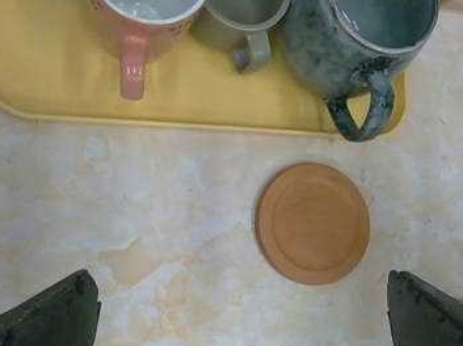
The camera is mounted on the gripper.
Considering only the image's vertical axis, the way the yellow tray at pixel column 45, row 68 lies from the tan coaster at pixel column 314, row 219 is up.
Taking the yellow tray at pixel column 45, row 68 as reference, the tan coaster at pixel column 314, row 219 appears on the right side in the photo.
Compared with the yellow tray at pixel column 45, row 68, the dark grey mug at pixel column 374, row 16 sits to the right in the photo.
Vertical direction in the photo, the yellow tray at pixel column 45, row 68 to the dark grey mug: up.
